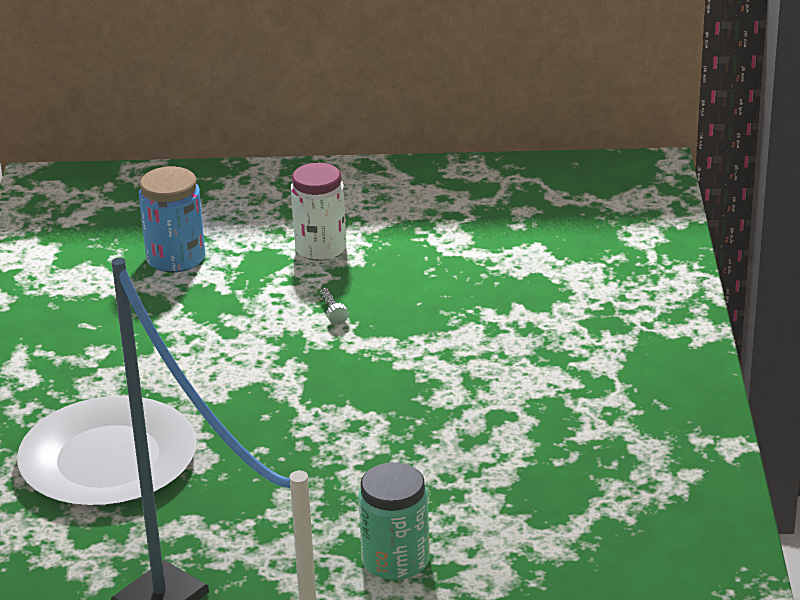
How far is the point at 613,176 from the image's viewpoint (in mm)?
3082

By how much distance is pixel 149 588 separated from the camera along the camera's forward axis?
2308 mm

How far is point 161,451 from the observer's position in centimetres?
253.6

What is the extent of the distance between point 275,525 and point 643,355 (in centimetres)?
57.4

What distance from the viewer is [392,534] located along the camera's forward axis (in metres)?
2.285

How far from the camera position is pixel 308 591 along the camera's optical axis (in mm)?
2094

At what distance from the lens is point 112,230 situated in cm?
299.5

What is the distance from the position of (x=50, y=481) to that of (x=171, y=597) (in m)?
0.277

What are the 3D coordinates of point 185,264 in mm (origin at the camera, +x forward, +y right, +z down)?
(2883, -303, -50)

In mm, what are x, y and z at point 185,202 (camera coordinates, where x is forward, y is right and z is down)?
(2835, -298, -135)

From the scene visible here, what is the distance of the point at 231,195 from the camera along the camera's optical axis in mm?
3069

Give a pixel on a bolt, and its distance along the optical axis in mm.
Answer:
(334, 309), 2753 mm

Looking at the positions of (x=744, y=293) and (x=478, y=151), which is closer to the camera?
(x=478, y=151)

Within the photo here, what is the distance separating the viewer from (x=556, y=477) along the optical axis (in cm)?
247.8

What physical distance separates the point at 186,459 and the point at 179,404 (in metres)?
0.138

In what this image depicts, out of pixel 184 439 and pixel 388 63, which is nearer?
pixel 184 439

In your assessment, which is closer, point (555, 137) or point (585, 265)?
point (585, 265)

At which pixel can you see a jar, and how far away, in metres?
(318, 211), 2.855 metres

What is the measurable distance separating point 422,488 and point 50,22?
3.688ft
